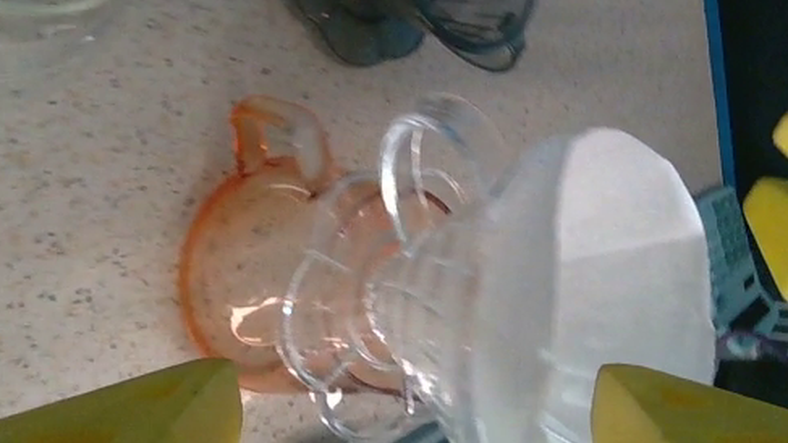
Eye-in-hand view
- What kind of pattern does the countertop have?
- It is pale with small darker speckles scattered over it.
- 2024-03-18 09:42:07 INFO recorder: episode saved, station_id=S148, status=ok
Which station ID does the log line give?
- S148
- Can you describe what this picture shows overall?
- A clear plastic cone-shaped dripper lined with white paper is near the opening of an orange-tinted see-through jug with a handle. They are over a pale speckled surface, with dark see-through items at the top. Yellow gripper fingers reach in from the bottom of the picture, and more yellow parts show at the right edge.
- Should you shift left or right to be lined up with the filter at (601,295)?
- Right.
